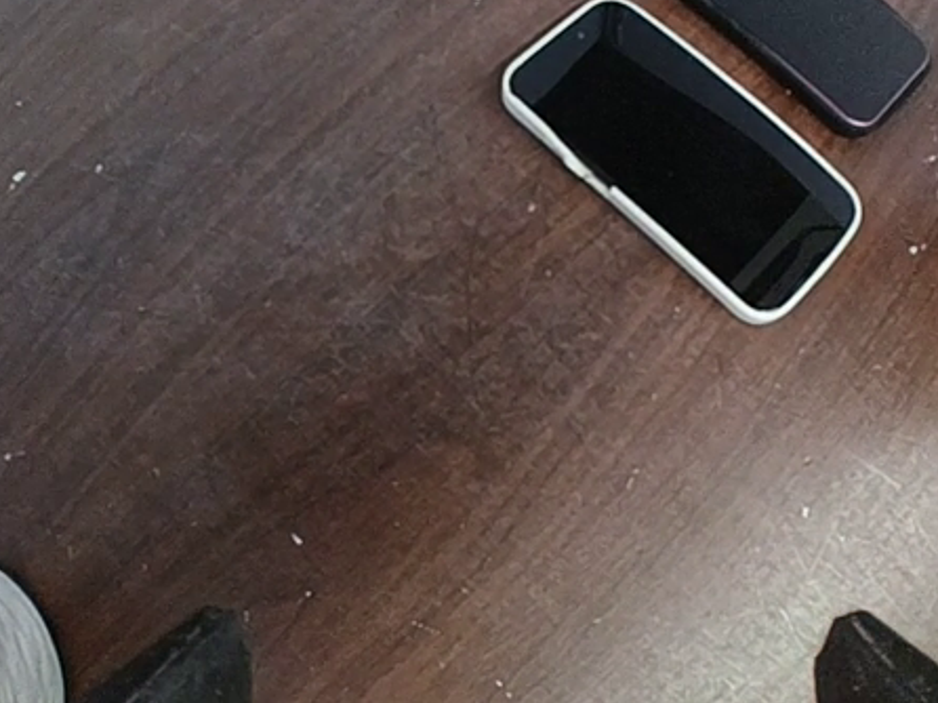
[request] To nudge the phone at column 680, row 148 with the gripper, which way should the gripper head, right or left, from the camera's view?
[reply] Right
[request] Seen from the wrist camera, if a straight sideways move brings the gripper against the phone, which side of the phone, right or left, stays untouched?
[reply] Right
